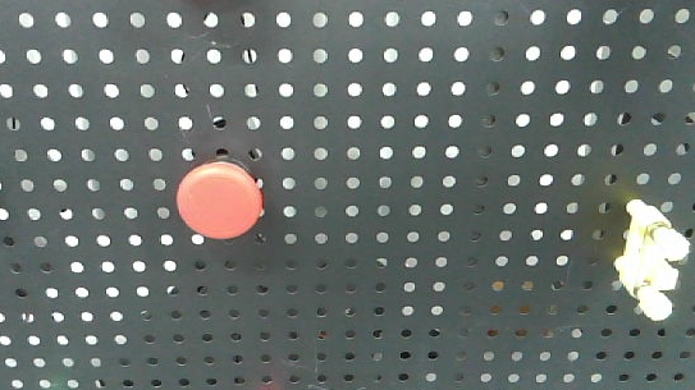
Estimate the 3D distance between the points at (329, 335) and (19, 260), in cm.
16.9
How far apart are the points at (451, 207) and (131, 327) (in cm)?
18.5
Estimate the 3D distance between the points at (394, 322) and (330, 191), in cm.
8.8
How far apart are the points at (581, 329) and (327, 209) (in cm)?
16.2
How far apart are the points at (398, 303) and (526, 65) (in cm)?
14.0
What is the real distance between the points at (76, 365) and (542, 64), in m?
0.30
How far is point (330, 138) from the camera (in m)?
0.30
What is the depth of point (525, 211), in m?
0.32
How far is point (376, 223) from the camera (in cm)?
32.0
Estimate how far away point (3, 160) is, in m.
0.30
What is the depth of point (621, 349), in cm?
35.8
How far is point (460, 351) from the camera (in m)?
0.36
